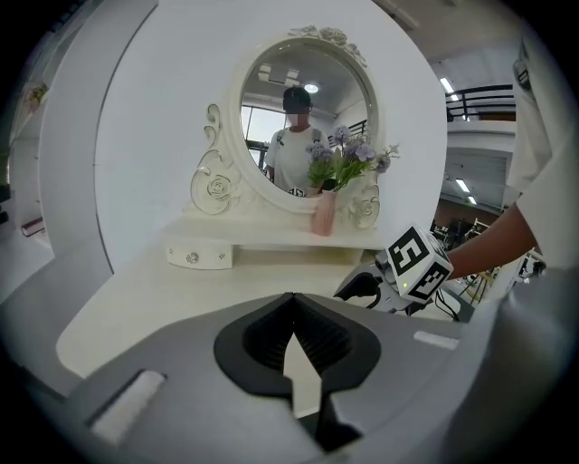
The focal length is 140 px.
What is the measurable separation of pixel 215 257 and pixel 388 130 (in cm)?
76.4

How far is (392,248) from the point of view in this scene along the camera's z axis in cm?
17.6

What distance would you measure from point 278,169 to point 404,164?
0.611 m

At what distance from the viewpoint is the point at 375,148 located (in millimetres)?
399

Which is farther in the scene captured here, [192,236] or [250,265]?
[250,265]

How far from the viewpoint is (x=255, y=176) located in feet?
1.180

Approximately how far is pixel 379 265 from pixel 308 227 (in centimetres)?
27.4

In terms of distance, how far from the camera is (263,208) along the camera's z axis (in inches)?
15.88

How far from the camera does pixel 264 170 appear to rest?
14.73 inches

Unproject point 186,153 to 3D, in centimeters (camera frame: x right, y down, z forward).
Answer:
(-29.2, -20.8, 29.3)

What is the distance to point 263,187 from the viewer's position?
375 millimetres

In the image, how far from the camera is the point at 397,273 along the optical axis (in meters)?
0.150

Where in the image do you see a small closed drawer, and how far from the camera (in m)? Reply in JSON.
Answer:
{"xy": [194, 256], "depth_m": 0.275}

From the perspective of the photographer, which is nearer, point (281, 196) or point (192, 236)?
point (192, 236)

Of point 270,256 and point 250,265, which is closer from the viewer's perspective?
point 250,265

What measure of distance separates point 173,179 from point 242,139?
0.231 m

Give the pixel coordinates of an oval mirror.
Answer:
(303, 119)

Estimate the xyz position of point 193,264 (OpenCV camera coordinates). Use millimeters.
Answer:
(-236, 84, 277)

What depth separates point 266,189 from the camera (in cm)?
37.9
